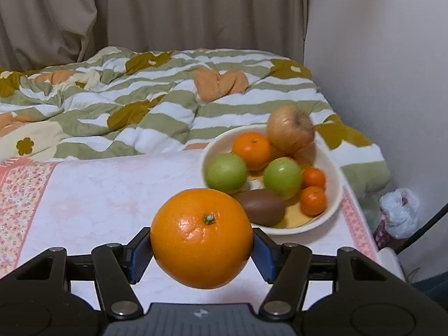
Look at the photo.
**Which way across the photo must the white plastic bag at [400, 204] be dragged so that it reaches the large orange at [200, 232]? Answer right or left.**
left

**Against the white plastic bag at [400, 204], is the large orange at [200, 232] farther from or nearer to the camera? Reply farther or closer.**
closer

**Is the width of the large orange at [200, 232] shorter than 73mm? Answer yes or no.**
yes

